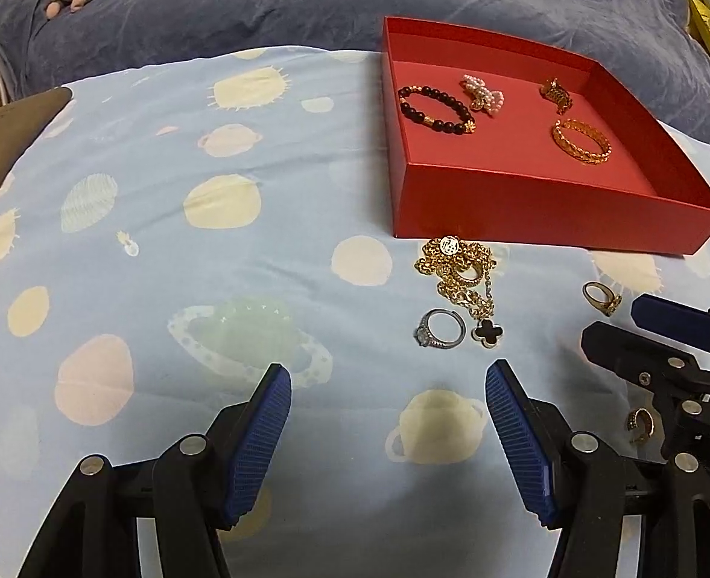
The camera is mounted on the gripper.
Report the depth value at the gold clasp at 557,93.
About 29.2 cm from the camera.
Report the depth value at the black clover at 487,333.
About 16.3 cm from the camera.
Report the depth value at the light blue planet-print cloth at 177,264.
About 17.2 cm from the camera.
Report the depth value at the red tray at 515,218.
About 17.7 cm from the camera.
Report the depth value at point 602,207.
About 16.5 cm from the camera.
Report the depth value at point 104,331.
About 14.9 cm from the camera.
